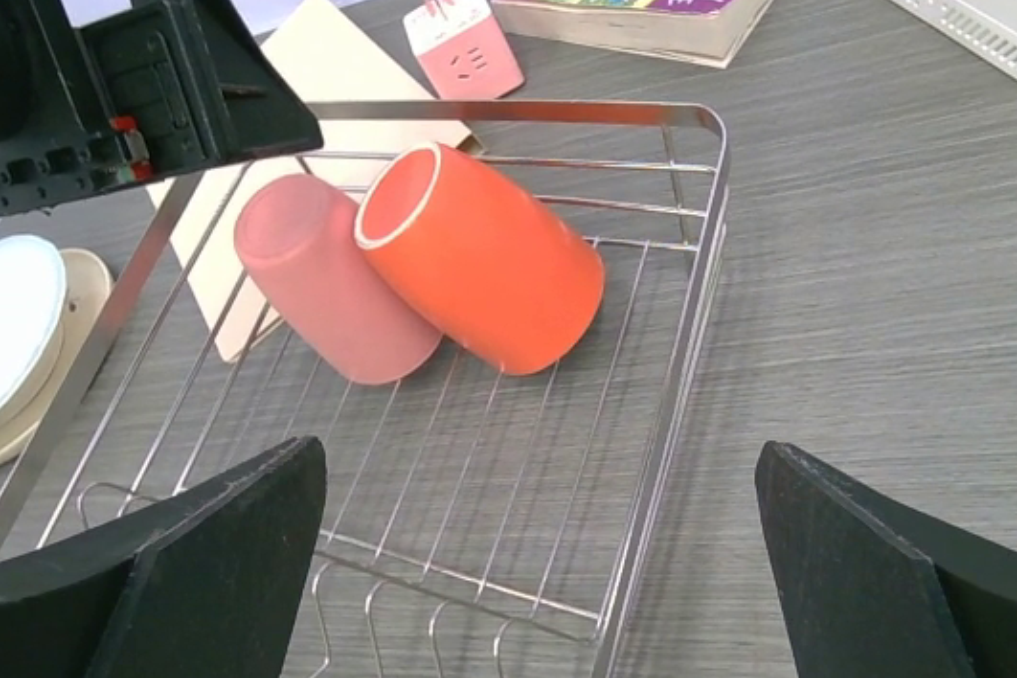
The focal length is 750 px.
### What distance separates the dish rack at 495,498 from the camera?
A. 39 centimeters
B. 66 centimeters
A

### How far is the white plate at 0,297 from where the picture was taken?
A. 59 centimeters
B. 213 centimeters
C. 112 centimeters
A

### Check whether the width of the orange cup at 491,267 is under 20 centimeters.
A. Yes
B. No
A

### For this image, determine the depth of the pink cup at 299,249.
A. 20 centimeters
B. 34 centimeters
B

### Estimate the actual length of the orange cup at 491,267.
A. 12 centimeters
B. 6 centimeters
A

